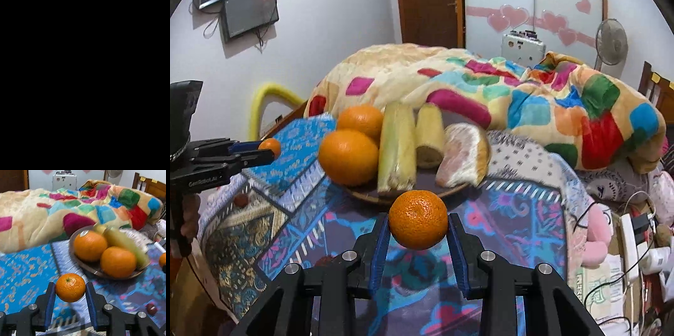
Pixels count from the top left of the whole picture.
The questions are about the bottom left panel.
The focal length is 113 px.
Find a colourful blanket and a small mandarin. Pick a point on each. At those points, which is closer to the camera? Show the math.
Colourful blanket: pixel (52, 211), depth ≈ 46.5 cm
Small mandarin: pixel (70, 287), depth ≈ 11.0 cm
Comparison: 11.0 < 46.5
Closer to the camera: small mandarin
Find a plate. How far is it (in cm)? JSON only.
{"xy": [89, 267], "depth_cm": 20.6}
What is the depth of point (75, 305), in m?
0.169
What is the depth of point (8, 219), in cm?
42.5
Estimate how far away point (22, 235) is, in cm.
40.6
